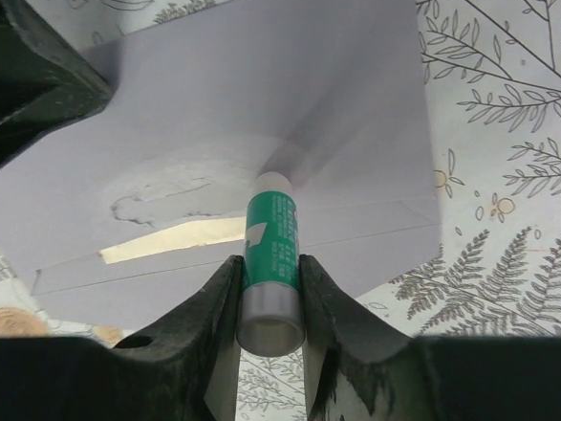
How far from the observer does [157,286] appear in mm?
221

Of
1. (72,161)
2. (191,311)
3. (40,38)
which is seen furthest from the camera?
(72,161)

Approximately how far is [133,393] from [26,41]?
10.1 centimetres

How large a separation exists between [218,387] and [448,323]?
0.559 ft

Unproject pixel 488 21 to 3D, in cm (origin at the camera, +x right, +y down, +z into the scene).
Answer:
(7.3, -6.7, 14.6)

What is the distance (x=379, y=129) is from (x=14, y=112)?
12.9 cm

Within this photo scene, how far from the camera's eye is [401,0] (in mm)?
145

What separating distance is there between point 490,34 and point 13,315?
282mm

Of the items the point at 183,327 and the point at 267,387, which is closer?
the point at 183,327

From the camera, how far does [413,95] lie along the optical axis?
0.161 metres

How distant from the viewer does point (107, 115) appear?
0.174 metres

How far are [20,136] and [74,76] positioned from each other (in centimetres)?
2.9

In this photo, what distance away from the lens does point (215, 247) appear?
20.4 centimetres

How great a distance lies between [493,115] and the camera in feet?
0.533

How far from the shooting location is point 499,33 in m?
0.148

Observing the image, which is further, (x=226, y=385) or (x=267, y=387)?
(x=267, y=387)

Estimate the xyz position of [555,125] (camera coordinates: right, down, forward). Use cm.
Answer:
(10.8, -3.3, 16.3)

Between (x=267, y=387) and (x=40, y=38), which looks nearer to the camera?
(x=40, y=38)

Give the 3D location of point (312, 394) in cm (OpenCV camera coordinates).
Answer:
(0.8, 4.6, 10.2)

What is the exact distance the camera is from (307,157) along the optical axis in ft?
0.581

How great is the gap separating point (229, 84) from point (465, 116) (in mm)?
94

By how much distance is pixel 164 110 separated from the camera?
6.74 inches

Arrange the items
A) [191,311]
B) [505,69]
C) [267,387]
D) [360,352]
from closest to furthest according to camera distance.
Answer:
[360,352] < [191,311] < [505,69] < [267,387]
